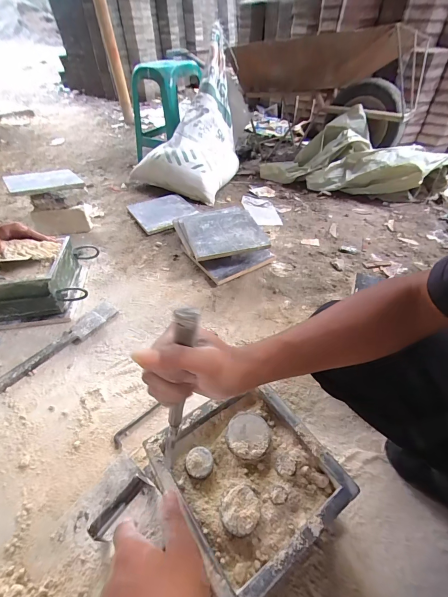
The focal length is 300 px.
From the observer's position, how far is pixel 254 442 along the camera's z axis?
0.49m

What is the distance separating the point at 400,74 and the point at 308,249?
1548mm

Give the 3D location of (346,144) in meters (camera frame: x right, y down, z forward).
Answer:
(0.577, -0.728, 1.395)

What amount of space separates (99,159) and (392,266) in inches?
60.31

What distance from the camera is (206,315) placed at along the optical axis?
0.85 meters

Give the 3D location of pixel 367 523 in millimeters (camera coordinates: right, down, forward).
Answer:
(251, 393, 517)

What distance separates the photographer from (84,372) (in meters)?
0.71

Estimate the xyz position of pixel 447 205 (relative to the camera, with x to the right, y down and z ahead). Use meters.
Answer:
(1.044, -0.433, 1.378)

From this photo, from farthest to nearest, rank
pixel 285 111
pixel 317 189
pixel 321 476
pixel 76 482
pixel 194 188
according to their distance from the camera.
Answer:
pixel 285 111 → pixel 317 189 → pixel 194 188 → pixel 76 482 → pixel 321 476

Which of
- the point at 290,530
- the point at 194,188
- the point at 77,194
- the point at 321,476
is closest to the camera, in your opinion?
the point at 290,530

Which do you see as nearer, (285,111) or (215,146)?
(215,146)

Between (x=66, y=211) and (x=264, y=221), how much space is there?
74.9 cm

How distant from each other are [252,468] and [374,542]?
0.25 metres

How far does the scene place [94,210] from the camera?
1222 millimetres

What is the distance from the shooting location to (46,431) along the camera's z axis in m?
0.61

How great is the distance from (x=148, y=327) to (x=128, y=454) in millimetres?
320

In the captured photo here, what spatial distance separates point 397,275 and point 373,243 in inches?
7.14

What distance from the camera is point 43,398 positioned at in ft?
2.18

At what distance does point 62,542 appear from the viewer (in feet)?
1.58

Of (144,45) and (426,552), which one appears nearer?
(426,552)

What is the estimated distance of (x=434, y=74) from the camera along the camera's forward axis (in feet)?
5.90

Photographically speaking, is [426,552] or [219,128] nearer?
[426,552]

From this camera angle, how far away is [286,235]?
1.16 metres
